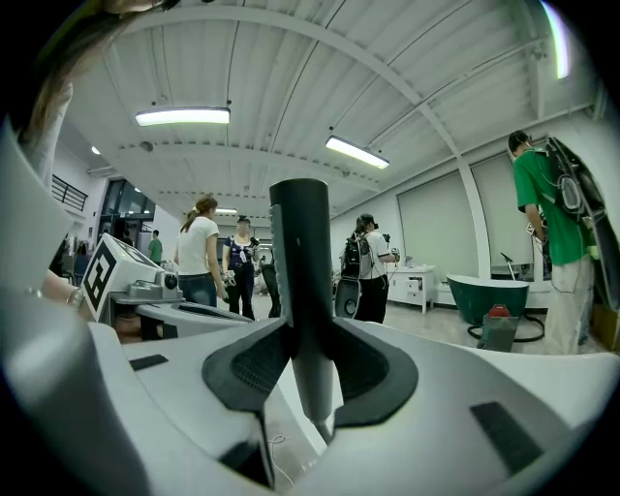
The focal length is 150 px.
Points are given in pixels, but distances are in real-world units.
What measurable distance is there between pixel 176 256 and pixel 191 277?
322mm

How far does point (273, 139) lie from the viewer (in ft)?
6.579

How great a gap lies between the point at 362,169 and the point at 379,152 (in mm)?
583

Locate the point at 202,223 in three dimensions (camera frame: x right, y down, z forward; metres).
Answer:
(-0.867, -0.189, 0.998)

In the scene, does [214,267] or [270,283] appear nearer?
[214,267]

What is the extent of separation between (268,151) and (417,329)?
3689 mm

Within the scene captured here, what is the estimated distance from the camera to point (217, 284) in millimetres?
1075

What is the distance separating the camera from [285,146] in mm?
2200

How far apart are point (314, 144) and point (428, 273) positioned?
3.094 m

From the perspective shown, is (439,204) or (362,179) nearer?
(439,204)

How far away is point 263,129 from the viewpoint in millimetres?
1782

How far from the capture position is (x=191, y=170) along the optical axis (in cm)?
240.4

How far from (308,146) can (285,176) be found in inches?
43.19

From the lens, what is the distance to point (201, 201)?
3.576ft

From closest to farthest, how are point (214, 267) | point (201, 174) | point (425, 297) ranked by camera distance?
point (214, 267), point (425, 297), point (201, 174)

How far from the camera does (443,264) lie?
2.394 metres

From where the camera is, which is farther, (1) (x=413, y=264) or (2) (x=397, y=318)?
(1) (x=413, y=264)

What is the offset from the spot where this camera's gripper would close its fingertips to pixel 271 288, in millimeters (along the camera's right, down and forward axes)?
(-394, 352, 1281)

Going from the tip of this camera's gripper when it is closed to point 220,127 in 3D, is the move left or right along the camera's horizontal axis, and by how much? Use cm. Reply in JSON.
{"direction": "left", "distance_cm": 133.7}

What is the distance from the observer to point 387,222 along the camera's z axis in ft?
11.881

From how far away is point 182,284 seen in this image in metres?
0.940

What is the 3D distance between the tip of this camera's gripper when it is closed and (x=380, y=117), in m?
2.595

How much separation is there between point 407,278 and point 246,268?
2.813 meters

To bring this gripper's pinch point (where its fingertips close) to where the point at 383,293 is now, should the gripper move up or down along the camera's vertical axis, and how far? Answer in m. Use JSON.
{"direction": "down", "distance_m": 0.419}

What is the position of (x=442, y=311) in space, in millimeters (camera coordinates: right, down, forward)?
(2366, 1175, 2029)

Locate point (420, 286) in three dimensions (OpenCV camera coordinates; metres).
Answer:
(1.973, 0.713, 2.272)

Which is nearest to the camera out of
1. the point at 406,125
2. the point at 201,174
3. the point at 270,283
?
the point at 270,283
